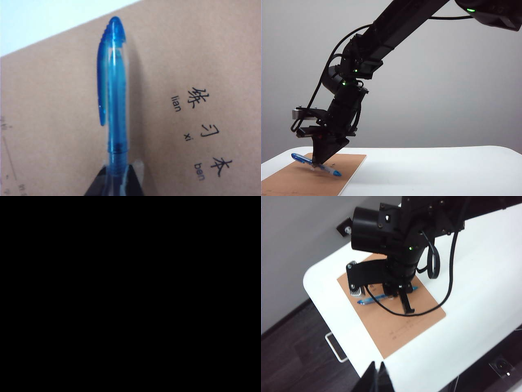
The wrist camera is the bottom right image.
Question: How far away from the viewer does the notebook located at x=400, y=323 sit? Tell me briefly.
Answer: Its depth is about 45.0 centimetres.

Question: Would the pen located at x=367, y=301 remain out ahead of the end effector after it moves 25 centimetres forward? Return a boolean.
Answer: true

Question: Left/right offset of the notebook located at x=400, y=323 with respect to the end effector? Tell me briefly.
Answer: 1.8 centimetres right, roughly.

